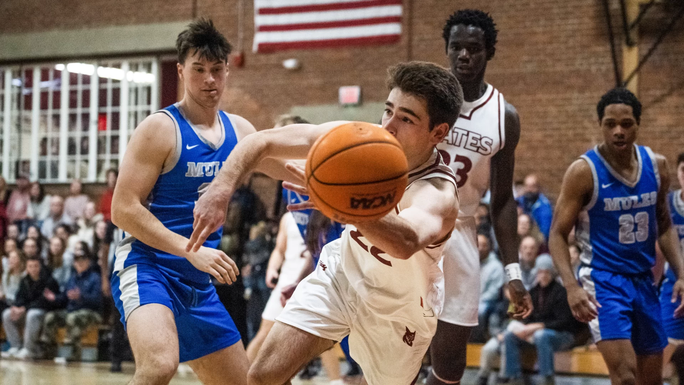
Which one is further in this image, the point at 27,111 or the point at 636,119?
the point at 27,111

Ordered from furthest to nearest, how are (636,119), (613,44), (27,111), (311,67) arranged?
(27,111), (311,67), (613,44), (636,119)

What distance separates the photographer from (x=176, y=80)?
13172 mm

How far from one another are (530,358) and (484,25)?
4.74 meters

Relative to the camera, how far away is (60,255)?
1074 cm

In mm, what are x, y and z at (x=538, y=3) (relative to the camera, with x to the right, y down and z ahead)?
(2871, -2754, 10930)

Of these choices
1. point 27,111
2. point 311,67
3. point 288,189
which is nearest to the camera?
point 288,189

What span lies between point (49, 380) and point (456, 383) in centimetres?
537

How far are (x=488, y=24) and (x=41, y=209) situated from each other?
32.7 feet

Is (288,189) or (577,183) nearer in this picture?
(288,189)

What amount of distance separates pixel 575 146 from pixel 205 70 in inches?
314

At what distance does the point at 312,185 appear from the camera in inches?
95.6

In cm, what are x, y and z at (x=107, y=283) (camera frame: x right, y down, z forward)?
(-310, 121, 991)

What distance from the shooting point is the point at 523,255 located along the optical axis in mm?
8055

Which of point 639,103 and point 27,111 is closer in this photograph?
point 639,103

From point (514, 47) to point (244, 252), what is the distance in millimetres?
5012

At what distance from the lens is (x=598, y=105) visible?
455 cm

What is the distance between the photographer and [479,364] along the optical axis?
27.3 ft

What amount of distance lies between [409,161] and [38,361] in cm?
855

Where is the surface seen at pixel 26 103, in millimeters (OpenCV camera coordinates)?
(-6094, -1718, 14469)

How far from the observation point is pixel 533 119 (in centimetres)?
1095

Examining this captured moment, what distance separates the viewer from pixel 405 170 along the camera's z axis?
95.7 inches

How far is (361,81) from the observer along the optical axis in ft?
39.1
